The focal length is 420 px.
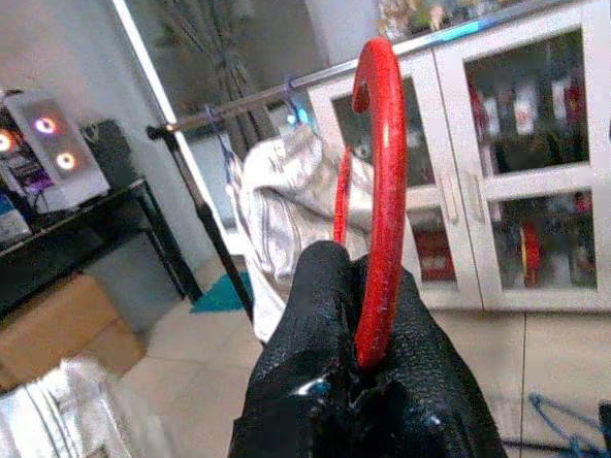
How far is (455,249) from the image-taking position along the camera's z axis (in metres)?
1.209

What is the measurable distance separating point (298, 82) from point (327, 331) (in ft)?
2.017

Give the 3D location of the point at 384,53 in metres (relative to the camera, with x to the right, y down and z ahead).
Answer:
(0.013, -0.029, 0.068)

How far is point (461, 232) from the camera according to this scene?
1174 mm

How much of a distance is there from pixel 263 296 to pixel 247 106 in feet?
1.054

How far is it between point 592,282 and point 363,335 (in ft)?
4.270

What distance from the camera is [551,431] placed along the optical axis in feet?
2.968

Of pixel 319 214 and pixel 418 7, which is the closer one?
pixel 319 214

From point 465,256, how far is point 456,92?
47.0 cm

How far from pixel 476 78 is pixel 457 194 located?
29.7 cm

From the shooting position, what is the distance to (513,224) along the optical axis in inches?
44.31

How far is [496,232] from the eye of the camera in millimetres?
1150

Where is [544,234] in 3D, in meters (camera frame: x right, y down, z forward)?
(0.645, 0.016, 1.104)

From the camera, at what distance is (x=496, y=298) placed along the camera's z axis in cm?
122.4

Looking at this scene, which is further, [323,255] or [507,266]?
[507,266]

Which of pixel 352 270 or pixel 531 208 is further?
pixel 531 208

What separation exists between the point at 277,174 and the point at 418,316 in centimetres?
49.2

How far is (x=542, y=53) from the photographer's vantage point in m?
0.920

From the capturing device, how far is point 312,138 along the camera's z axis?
64.0cm

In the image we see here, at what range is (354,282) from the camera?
0.267 feet

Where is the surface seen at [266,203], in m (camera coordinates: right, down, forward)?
(-0.052, -0.033, 0.556)

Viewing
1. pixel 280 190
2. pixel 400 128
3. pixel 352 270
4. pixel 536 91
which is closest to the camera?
pixel 400 128

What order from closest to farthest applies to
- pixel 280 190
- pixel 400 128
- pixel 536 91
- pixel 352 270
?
pixel 400 128, pixel 352 270, pixel 280 190, pixel 536 91
